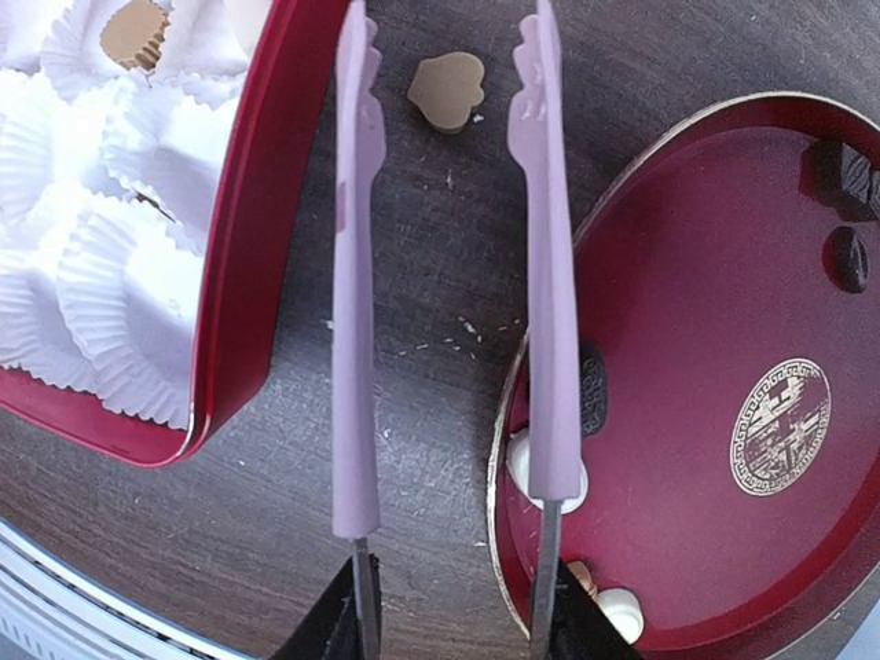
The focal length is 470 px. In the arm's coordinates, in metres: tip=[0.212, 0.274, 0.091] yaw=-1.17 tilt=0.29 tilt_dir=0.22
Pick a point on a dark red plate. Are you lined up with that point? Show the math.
Dark red plate: pixel (732, 461)
Going straight down, the gripper lands at: (442, 444)
Gap right in the image ~ 0.132 m
Gap up in the image ~ -0.021 m
Image right, in the arm's axes = (cos(yaw), sin(yaw)) = (cos(-1.17), sin(-1.17)) = (0.390, -0.921)
Image up, in the arm's axes = (-sin(yaw), cos(yaw)) = (0.921, 0.390)
Move = gap right * image right + gap up * image up = 0.132 * (0.390, -0.921) + (-0.021) * (0.921, 0.390) = (0.032, -0.130) m
New position = tip + move = (0.212, 0.274) + (0.032, -0.130) = (0.244, 0.144) m
Distance to move = sqrt(0.032**2 + (-0.130)**2) = 0.134 m
Lined up (within 0.02 m)? 0.134 >= 0.02, so no
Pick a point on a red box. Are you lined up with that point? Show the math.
Red box: pixel (292, 68)
Going straight down, the gripper lands at: (442, 444)
Gap right in the image ~ -0.040 m
Gap up in the image ~ 0.123 m
Image right, in the arm's axes = (cos(yaw), sin(yaw)) = (cos(-1.17), sin(-1.17)) = (0.390, -0.921)
Image up, in the arm's axes = (-sin(yaw), cos(yaw)) = (0.921, 0.390)
Move = gap right * image right + gap up * image up = -0.040 * (0.390, -0.921) + 0.123 * (0.921, 0.390) = (0.098, 0.085) m
New position = tip + move = (0.212, 0.274) + (0.098, 0.085) = (0.310, 0.359) m
Distance to move = sqrt(0.098**2 + 0.085**2) = 0.130 m
Lined up (within 0.02 m)? 0.130 >= 0.02, so no
